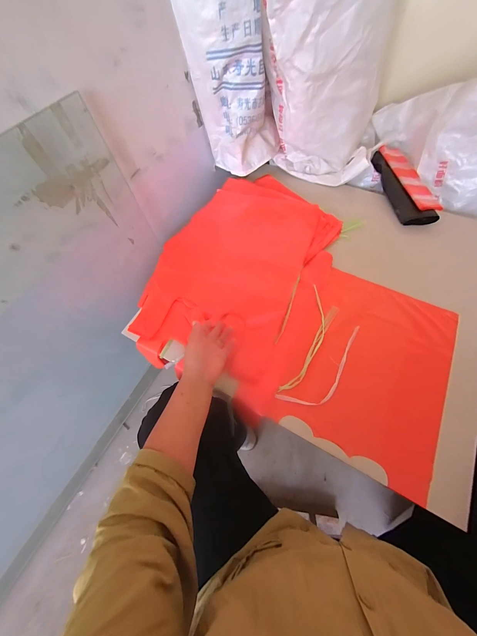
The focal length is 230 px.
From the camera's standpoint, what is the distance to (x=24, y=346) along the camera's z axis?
57.6 centimetres

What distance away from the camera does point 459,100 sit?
60.4cm

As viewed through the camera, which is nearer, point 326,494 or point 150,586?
point 150,586

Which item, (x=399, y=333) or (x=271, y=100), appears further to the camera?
(x=271, y=100)

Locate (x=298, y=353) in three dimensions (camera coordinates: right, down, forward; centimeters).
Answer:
(13.7, 8.2, 53.8)

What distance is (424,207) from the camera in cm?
67.3

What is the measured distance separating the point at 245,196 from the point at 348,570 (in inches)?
31.32

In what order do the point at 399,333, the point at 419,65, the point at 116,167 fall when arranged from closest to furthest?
1. the point at 116,167
2. the point at 399,333
3. the point at 419,65

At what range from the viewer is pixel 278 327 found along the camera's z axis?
56.2cm

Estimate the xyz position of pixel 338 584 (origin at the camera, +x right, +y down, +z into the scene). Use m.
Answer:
(0.115, 0.306, 0.269)

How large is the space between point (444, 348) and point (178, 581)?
2.127ft

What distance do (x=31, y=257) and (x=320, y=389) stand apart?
0.661 metres

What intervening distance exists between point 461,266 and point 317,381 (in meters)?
0.522

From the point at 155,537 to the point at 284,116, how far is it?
3.096 feet

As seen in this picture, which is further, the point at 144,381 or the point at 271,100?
the point at 144,381

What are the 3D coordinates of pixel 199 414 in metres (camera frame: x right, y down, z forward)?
(-0.067, 0.166, 0.404)

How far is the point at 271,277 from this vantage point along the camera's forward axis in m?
0.619

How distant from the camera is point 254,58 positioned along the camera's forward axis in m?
0.542

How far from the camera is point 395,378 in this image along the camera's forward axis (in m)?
0.516

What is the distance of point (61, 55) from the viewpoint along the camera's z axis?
0.363 meters

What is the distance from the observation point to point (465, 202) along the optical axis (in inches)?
28.48

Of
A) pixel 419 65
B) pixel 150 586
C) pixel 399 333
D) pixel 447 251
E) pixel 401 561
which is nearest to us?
pixel 150 586

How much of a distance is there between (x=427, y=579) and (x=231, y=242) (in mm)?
754
